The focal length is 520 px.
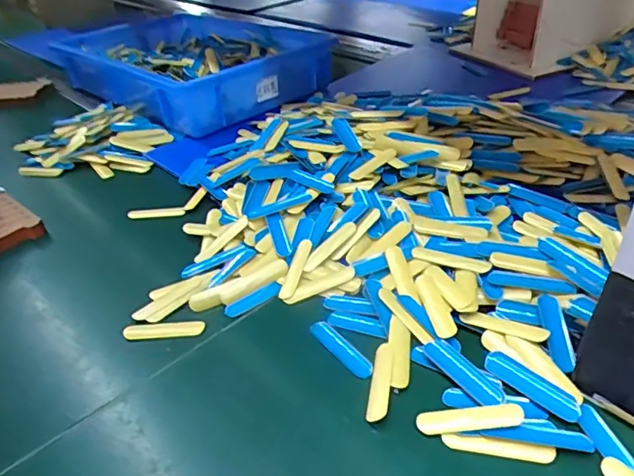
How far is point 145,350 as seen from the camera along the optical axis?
398mm

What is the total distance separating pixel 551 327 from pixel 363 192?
0.210 metres

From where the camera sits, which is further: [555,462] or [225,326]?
[225,326]

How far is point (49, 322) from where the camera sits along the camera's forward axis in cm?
44.3

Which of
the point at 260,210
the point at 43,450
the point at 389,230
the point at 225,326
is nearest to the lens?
the point at 43,450

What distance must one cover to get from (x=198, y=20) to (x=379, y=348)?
0.999m

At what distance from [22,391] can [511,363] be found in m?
0.345

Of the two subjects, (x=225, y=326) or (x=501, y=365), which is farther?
(x=225, y=326)

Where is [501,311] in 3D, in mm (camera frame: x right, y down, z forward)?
(137, 55, 386)

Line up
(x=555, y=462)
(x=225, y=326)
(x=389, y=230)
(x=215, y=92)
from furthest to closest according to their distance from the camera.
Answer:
(x=215, y=92), (x=389, y=230), (x=225, y=326), (x=555, y=462)

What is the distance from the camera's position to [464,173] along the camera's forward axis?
551 mm

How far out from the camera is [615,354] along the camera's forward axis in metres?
0.299

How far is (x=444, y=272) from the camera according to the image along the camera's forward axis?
1.389 feet

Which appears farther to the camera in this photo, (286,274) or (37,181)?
(37,181)

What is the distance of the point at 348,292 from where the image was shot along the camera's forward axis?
0.424 m

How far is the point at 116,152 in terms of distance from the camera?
71.1 centimetres

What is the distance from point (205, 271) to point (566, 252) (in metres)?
0.309

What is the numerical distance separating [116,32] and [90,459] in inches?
36.98

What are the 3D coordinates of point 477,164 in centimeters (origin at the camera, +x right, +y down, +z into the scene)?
(17.5, -8.0, 56.7)

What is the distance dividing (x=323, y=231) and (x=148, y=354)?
183 millimetres

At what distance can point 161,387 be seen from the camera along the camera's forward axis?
36.6 centimetres

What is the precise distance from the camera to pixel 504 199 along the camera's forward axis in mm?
509

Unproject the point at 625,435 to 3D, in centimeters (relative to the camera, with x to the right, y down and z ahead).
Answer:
(18.1, 11.6, 30.4)
